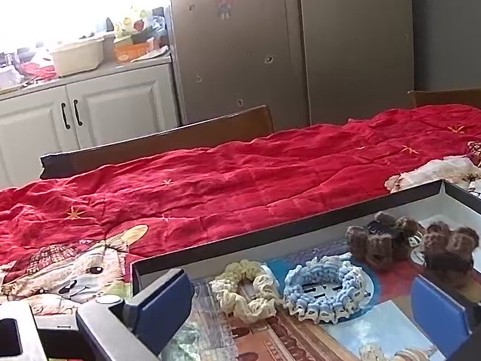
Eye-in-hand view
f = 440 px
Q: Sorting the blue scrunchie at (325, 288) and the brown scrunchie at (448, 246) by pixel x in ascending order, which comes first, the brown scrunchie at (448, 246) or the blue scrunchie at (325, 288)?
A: The blue scrunchie
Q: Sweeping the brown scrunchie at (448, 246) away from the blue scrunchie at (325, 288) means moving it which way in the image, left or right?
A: Right
